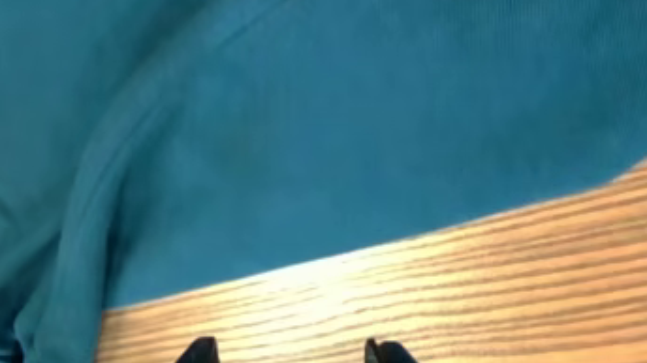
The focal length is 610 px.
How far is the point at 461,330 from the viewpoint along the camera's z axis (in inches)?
12.25

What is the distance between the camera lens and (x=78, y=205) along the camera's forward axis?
0.316m

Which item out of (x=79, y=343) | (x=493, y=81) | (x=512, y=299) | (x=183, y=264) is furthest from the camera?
(x=79, y=343)

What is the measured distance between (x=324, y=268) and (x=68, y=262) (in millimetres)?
145

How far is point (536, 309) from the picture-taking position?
292 millimetres

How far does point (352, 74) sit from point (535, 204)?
0.094 meters

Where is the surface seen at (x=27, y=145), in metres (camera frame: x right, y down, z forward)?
(-0.155, -0.019, 0.313)

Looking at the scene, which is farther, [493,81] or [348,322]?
[348,322]

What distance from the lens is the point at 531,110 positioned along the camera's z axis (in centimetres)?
23.6

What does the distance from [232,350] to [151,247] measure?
9.1 cm

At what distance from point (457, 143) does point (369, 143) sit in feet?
0.122

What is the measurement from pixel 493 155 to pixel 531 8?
63mm

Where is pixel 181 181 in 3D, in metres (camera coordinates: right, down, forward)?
(-0.069, 0.000, 0.294)

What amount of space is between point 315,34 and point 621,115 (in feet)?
0.394

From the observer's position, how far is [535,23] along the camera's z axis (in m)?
0.217

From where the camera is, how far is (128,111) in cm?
27.4

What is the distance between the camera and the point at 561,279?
0.278 m

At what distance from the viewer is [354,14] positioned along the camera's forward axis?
0.234 m

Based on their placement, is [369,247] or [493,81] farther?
[369,247]

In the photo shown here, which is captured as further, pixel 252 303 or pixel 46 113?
pixel 252 303

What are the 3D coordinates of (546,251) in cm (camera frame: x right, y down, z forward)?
(9.8, 3.0, 27.2)

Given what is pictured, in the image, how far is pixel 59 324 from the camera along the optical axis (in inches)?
15.24

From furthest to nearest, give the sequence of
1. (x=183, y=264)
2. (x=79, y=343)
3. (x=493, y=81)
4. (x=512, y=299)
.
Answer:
1. (x=79, y=343)
2. (x=183, y=264)
3. (x=512, y=299)
4. (x=493, y=81)
